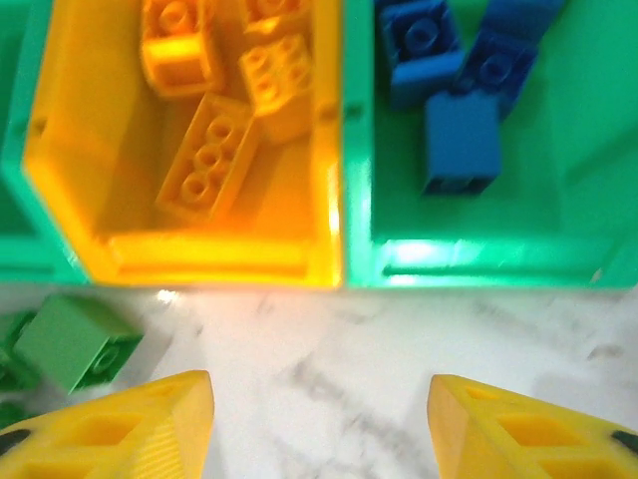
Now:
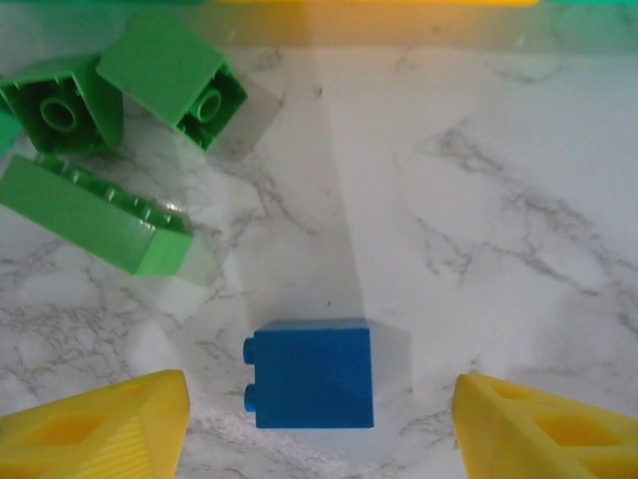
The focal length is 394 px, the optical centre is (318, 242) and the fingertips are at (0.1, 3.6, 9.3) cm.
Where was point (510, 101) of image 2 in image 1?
[347, 337]
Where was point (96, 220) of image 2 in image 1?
out of view
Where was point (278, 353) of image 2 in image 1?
out of view
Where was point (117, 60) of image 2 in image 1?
[31, 339]
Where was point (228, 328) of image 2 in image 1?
out of view
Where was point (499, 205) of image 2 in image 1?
[340, 427]
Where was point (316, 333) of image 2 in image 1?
out of view
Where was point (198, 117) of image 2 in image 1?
[95, 371]
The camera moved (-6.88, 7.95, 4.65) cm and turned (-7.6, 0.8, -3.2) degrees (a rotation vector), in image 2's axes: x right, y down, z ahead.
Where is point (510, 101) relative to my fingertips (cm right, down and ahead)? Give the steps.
Match in image 1: (347, 337)
Lens distortion: small
Corrected for the turn = (347, 337) rotated by (7.6, -0.8, 3.2) degrees = (337, 284)
Shift in y = 284 - 101 = 183 px
Pixels from centre = 284 - 242 = 42 px
Depth = (focal length * move down - pixels from centre * move ahead) / shift = (394 * 7.95 - 42 * 4.65) / 183 = (3132.3 - 195.3) / 183 = 2937 / 183 = 16.0 cm
Right of the camera = (x - centre x) * depth / focal length = (510 - 318) * 16.0 / 394 = 7.8 cm
Down from the camera = (y - centre y) * depth / focal length = (101 - 242) * 16.0 / 394 = -5.7 cm
From the fingertips = (right, down, depth) - fingertips = (7.8, -5.7, 16.0) - (0.1, 3.6, 9.3) = (7.7, -9.3, 6.7) cm
If I closed now, would that point be between the fingertips? no
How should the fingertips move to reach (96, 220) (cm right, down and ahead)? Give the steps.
Match in image 1: out of view, so can't triangulate
Estimated depth: about 13.8 cm
Right of the camera = (x - centre x) * depth / focal length = (96 - 318) * 13.8 / 394 = -7.8 cm
Down from the camera = (y - centre y) * depth / focal length = (220 - 242) * 13.8 / 394 = -0.8 cm
From the fingertips = (right, down, depth) - fingertips = (-7.8, -0.8, 13.8) - (0.1, 3.6, 9.3) = (-7.9, -4.4, 4.5) cm
If I closed now, would that point be between the fingertips? no
